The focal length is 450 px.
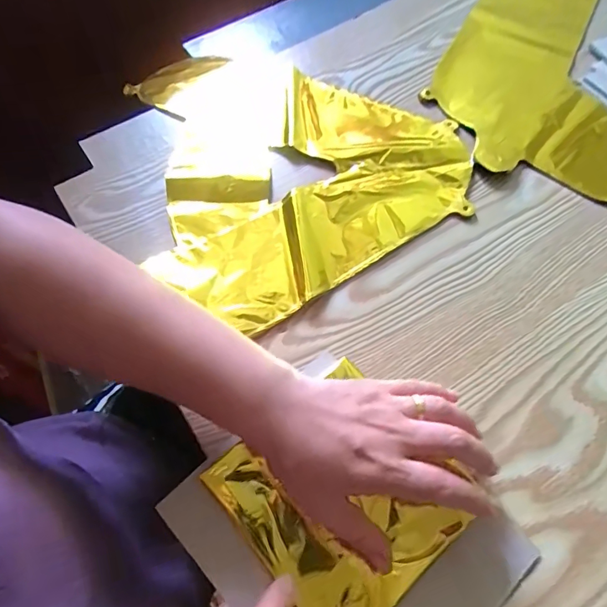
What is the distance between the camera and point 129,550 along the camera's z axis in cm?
32.4

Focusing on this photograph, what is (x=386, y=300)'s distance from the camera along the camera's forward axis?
373 millimetres

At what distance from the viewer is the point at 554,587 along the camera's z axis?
279mm

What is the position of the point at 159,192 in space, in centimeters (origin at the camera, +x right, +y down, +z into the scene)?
(-13.6, -10.4, 42.0)

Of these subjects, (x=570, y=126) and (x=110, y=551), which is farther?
(x=570, y=126)

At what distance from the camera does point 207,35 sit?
0.568m

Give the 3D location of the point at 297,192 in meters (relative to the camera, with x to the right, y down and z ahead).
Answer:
(-0.007, -0.102, 0.417)

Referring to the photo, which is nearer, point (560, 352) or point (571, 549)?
point (571, 549)

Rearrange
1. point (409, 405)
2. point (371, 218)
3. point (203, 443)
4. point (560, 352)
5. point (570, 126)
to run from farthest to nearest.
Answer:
point (570, 126), point (371, 218), point (560, 352), point (203, 443), point (409, 405)

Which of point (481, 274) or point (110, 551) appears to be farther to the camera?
point (481, 274)

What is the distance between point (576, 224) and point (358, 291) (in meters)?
0.215

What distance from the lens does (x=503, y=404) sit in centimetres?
33.4

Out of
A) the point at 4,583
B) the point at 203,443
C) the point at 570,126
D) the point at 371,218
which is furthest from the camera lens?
the point at 570,126

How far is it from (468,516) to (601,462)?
108mm

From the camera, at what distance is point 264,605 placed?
0.817 ft

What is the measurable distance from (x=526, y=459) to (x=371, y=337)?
139mm

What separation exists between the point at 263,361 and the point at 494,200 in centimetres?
28.7

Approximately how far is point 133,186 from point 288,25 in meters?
0.341

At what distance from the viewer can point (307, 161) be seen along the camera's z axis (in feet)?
1.432

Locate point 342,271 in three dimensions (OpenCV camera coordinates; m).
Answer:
(0.033, -0.026, 0.383)

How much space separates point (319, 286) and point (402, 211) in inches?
4.34

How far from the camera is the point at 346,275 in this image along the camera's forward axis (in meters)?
0.382

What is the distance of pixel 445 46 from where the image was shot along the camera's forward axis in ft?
1.738
